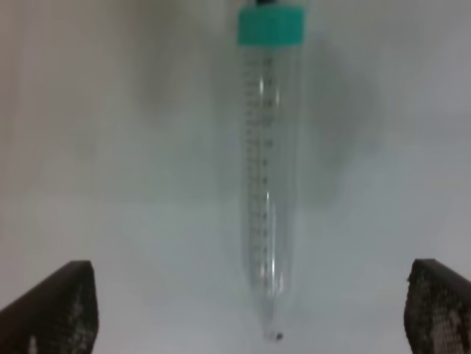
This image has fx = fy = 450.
Prompt: Estimate how far the teal cap near [271, 26] sits to the left or right of the gripper tips. In centimeters, please. Roughly is fine. Reply in plain English.
Response: My estimate is 1 cm right.

Prompt: For alignment with the test tube near [268, 184], what lateral step should the arm take in centimeters? Roughly is fine. Reply in plain English.
Response: Maybe 1 cm right.

Prompt: How deep is the test tube near [268, 184] relative to the fingertips, in the gripper's pointing direction in centimeters? Roughly is fine. Reply in plain English.
Response: 6 cm along the approach axis.

Prompt: Looking at this photo, what's the depth of the teal cap near [271, 26] in centimeters? Roughly is fine. Reply in plain English.
Response: Looks like 15 cm.

Prompt: To point my fingers straight at the teal cap near [271, 26], up or down in my image? Reply in plain English.
Response: Up from the camera's view.

